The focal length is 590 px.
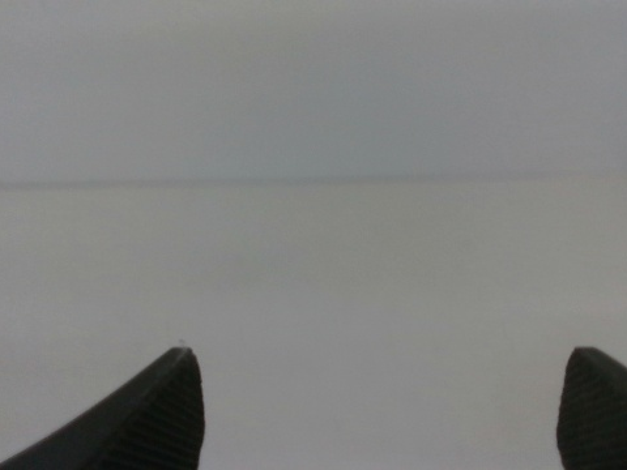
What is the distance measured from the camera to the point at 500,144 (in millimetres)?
611

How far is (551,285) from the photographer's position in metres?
0.486

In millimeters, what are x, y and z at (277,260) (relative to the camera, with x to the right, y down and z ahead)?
(-33, 24, 552)

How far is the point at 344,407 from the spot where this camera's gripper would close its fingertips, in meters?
0.299

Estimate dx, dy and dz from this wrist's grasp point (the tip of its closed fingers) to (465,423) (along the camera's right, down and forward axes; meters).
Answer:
(0.087, 0.091, 0.265)

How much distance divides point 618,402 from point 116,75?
0.605 m

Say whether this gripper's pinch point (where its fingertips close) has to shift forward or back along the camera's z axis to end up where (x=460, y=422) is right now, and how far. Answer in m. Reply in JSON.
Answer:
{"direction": "forward", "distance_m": 0.266}

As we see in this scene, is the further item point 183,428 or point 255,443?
point 255,443

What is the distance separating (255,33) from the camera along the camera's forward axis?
22.46 inches

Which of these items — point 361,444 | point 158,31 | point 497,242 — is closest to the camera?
point 361,444

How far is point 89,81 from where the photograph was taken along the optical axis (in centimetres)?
62.0

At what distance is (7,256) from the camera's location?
23.54 inches

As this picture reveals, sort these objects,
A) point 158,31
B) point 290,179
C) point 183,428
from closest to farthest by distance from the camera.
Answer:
point 183,428 → point 158,31 → point 290,179

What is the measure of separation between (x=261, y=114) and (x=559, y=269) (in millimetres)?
330

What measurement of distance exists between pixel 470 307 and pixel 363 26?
11.02 inches

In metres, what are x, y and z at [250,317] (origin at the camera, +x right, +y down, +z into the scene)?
(-0.052, 0.069, 0.490)

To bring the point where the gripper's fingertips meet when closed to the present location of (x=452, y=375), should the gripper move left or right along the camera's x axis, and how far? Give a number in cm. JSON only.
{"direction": "right", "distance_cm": 8.6}

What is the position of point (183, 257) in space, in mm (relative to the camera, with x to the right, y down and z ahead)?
(-123, 22, 568)

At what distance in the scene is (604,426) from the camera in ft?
0.324

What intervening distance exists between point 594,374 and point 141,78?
58.5 centimetres

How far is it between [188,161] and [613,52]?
444 millimetres

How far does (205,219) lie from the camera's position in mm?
619

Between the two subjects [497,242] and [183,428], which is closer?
[183,428]

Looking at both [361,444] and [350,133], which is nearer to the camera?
[361,444]

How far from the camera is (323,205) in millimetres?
623

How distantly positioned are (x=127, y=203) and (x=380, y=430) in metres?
0.406

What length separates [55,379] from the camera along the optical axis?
0.455 m
